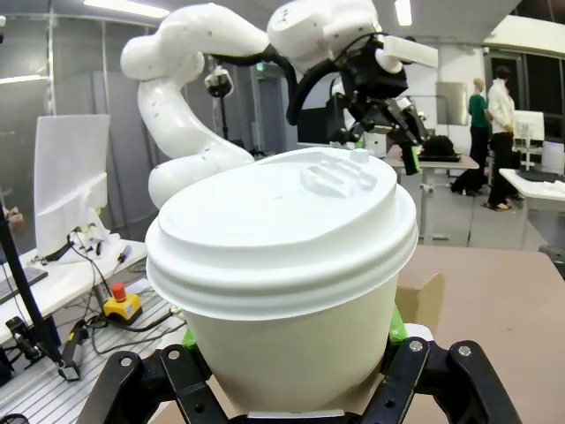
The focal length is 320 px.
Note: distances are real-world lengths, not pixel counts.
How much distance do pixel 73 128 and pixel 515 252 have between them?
1.24 m

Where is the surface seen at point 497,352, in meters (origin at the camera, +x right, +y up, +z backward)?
(0.306, -0.188, -0.358)

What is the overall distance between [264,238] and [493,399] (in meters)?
0.08

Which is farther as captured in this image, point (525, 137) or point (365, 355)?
point (525, 137)

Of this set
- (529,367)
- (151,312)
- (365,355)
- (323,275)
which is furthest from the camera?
(151,312)

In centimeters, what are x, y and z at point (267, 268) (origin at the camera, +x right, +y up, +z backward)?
(-0.3, -1.0, -6.8)

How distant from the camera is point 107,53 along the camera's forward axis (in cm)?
249.2

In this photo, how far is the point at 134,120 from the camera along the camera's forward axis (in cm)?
301.2

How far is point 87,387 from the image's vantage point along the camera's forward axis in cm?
52.6

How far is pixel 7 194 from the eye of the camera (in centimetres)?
179.9

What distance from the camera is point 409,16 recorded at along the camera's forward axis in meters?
3.66

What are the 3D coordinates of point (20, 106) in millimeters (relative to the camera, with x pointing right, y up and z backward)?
(-2048, 890, -1788)

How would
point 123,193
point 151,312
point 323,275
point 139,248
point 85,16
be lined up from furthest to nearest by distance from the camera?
point 123,193, point 85,16, point 139,248, point 151,312, point 323,275

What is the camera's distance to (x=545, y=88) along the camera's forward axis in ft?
13.44

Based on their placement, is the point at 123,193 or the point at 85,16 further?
the point at 123,193

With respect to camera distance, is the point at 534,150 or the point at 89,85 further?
the point at 534,150

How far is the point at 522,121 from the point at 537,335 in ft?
15.05

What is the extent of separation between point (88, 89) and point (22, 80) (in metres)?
0.73

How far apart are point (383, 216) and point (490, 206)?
432.7 centimetres

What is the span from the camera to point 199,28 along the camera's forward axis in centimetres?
53.5

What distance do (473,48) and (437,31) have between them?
37.32 inches

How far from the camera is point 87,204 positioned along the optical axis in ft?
3.09

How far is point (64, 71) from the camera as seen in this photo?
83.20 inches
